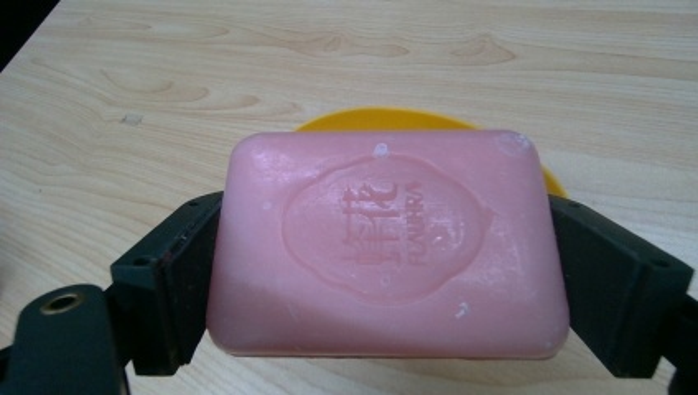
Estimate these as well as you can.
Depth to the spot at <501, 277>, please. No need to be exact.
=> About 3 in.
Checking: how far is the spot at <509, 316> from my camera right now? No need to be exact.
=> 3 in from the camera.
What's the depth of the pink soap @ <387, 242> in this frame? No need to be exact. If it isn't there, say "skip".
=> Estimated at 3 in.
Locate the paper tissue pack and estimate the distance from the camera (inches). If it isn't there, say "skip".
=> skip
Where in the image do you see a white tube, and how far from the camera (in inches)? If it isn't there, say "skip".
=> skip
